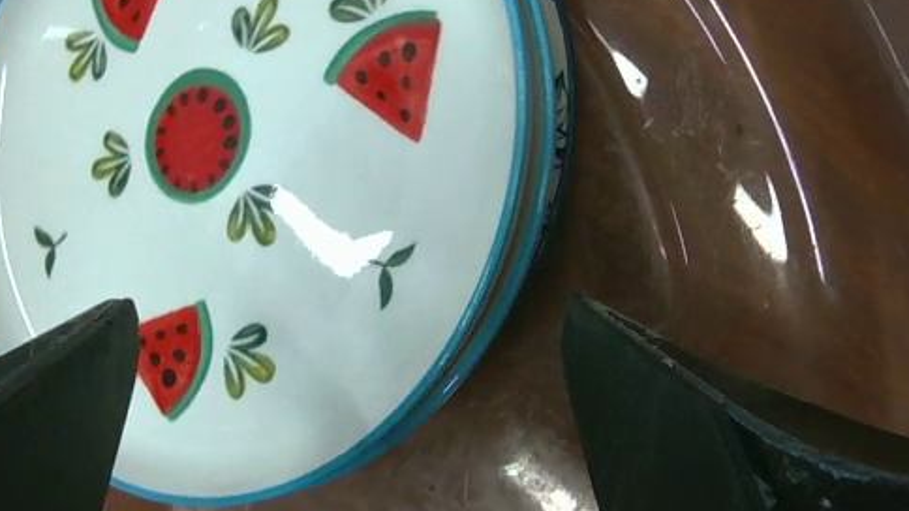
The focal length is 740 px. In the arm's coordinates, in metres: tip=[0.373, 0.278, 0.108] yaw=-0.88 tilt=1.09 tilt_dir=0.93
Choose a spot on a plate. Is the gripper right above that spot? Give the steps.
Plate: pixel (228, 124)
Going straight down, the gripper lands at: (417, 321)
Error right in the image: about -0.060 m
Error up in the image: about 0.060 m
Image right, in the arm's axes = (cos(yaw), sin(yaw)) = (cos(-0.88), sin(-0.88)) = (0.637, -0.771)
Image up, in the arm's axes = (-sin(yaw), cos(yaw)) = (0.771, 0.637)
Move = error right * image right + error up * image up = -0.060 * (0.637, -0.771) + 0.060 * (0.771, 0.637) = (0.008, 0.084) m
Target = tip + move = (0.373, 0.278) + (0.008, 0.084) = (0.381, 0.362) m
Distance to move = sqrt(0.008^2 + 0.084^2) = 0.084 m
Lined up (within 0.02 m)? 0.084 >= 0.02, so no
